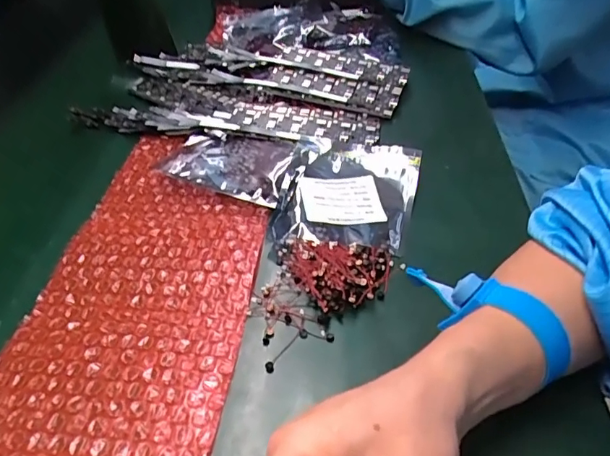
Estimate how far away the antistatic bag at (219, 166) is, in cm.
40.6
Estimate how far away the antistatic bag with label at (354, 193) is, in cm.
36.6
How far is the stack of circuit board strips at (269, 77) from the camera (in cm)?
51.1
